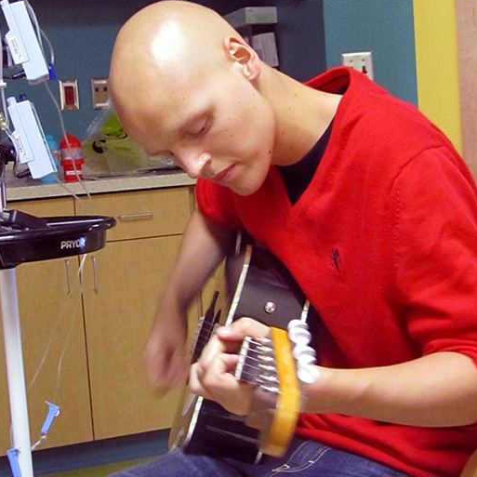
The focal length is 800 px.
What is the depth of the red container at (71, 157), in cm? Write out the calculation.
Edge pixels: (68, 132), (72, 182)
Real size ≈ 17.2 cm
Apparent size = sqrt((72 - 68)^2 + (182 - 132)^2) = 50 px
Distance from the camera = focal length * real size / apparent size = 800 * 17.2 / 50 = 275.2 cm
